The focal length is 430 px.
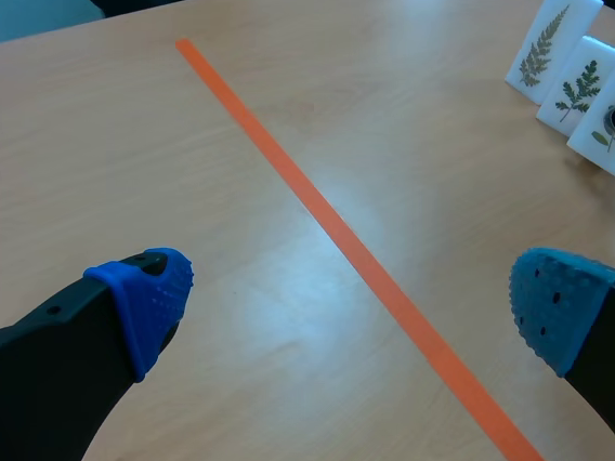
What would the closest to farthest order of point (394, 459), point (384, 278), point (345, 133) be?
1. point (394, 459)
2. point (384, 278)
3. point (345, 133)

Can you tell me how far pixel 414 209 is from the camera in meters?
0.361

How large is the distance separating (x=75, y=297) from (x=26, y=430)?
23 millimetres

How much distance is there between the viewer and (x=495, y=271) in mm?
327

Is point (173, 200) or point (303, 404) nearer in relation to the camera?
point (303, 404)

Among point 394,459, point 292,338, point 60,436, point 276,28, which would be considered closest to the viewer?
point 60,436

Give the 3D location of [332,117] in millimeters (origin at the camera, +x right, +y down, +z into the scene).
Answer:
(25, -112, 426)

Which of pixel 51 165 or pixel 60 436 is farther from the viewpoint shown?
pixel 51 165

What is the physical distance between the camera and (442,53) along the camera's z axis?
1.616ft

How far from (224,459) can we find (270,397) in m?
0.044

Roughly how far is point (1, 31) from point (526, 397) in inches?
43.79

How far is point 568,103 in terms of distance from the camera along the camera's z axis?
405mm

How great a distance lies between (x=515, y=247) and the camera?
0.340 metres

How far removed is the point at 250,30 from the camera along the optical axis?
0.511 meters

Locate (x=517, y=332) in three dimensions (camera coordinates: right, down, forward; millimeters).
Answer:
(151, 74, 298)

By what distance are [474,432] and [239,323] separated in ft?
0.559

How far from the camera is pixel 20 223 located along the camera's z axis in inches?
13.61

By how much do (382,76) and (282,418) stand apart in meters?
0.364

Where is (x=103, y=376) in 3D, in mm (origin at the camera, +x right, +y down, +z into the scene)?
(-40, 29, 83)

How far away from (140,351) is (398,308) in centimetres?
24.1

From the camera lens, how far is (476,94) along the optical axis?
45.2 cm

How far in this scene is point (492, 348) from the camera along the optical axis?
29.1 cm

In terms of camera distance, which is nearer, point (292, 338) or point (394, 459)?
point (394, 459)
